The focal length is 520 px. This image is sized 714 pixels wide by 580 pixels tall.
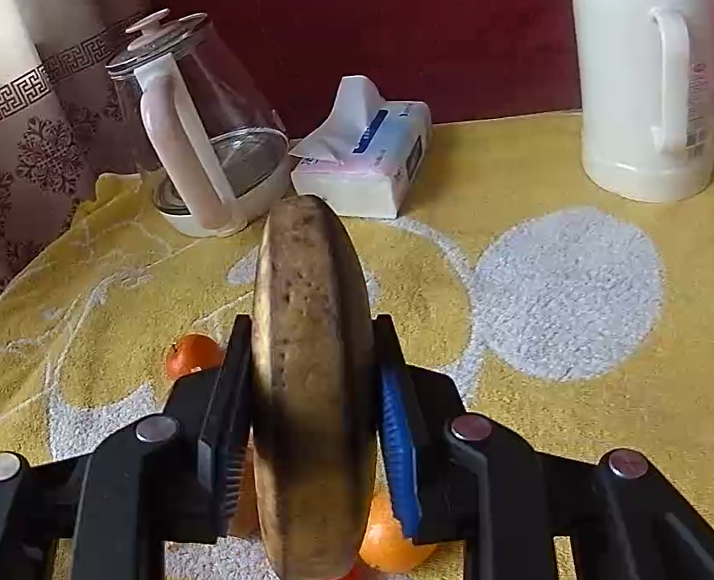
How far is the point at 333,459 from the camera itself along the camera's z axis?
0.095m

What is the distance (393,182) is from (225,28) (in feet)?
2.589

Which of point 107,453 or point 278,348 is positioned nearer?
point 107,453

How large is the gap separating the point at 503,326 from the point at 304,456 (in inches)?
9.64

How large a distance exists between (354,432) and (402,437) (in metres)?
0.017

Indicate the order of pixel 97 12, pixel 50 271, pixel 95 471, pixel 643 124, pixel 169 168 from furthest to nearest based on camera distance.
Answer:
pixel 97 12 → pixel 50 271 → pixel 169 168 → pixel 643 124 → pixel 95 471

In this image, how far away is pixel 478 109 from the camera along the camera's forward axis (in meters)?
0.917

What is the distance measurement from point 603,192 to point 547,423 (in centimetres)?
21.6

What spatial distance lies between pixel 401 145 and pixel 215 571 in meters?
0.352

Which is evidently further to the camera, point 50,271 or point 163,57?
point 50,271

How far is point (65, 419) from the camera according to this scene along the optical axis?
33.7cm

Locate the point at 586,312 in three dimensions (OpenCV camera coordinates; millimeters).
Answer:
(144, 18, 305)

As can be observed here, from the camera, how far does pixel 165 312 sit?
15.71 inches

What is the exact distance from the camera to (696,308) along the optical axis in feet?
0.907

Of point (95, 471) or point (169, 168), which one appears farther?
point (169, 168)

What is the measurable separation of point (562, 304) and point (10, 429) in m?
0.409

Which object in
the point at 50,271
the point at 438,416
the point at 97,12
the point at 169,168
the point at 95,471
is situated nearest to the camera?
the point at 95,471

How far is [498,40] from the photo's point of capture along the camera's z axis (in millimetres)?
824

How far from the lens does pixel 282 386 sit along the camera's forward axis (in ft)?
0.311

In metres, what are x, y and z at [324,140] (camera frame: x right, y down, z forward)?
(-0.028, -0.134, 0.451)

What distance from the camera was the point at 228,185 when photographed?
423mm

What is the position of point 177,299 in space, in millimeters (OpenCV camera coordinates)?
(-146, 11, 408)

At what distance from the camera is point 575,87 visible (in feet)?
2.700
